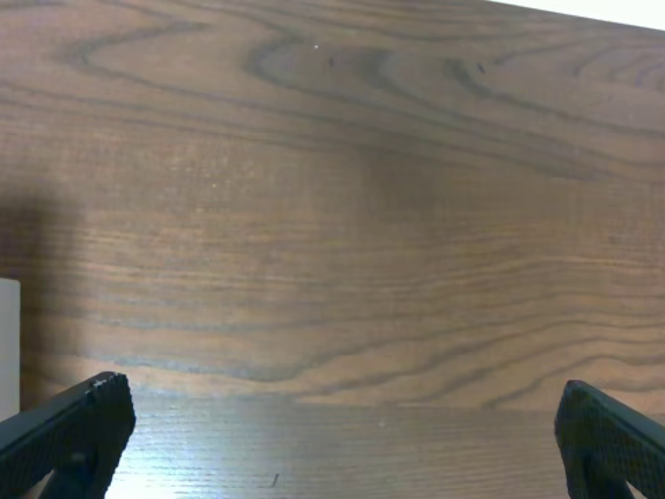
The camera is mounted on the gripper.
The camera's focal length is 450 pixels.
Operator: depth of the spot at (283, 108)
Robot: It's roughly 14.1 inches from the lens.
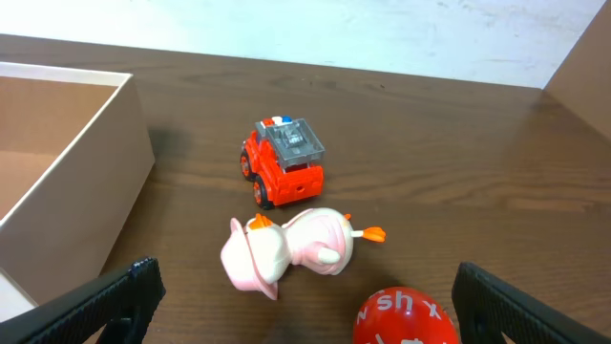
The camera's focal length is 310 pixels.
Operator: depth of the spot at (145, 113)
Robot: It's roughly 16.2 inches from the lens.
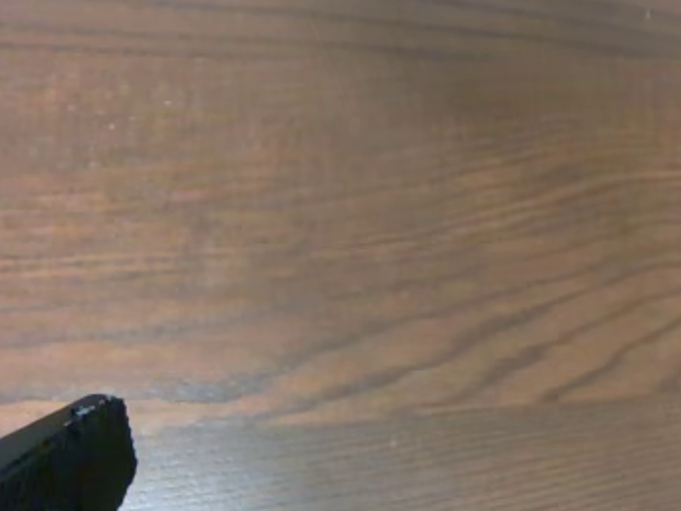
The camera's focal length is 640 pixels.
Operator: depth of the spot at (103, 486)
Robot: It's roughly 3.8 inches from the lens.
